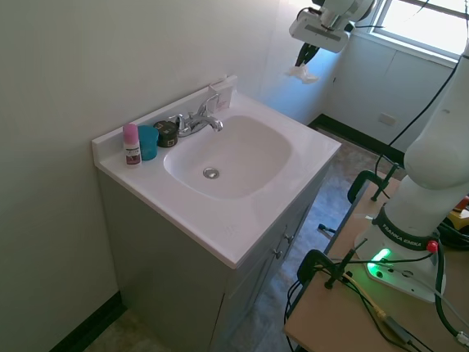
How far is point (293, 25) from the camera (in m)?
0.991
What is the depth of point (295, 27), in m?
0.981
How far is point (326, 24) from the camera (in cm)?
96.8
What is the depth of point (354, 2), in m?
0.834
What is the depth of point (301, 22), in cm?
97.1
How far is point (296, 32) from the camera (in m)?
0.993
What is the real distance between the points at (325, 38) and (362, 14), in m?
0.175
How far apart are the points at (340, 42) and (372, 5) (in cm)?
20.8
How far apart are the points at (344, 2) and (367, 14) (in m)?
0.074
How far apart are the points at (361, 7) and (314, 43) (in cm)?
20.5
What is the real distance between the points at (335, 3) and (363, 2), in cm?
7.1
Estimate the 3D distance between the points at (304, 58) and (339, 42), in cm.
11.5
